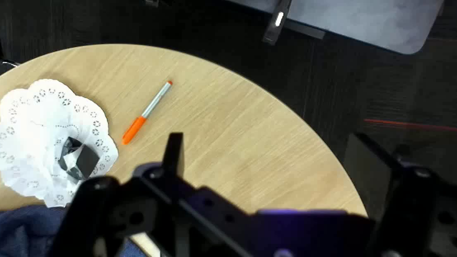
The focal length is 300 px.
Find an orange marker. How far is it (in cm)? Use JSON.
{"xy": [146, 112], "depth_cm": 50.3}
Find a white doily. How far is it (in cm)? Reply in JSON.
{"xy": [23, 125], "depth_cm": 52.4}
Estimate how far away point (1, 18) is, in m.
1.377
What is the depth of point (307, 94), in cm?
128.1
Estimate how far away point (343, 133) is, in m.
1.297
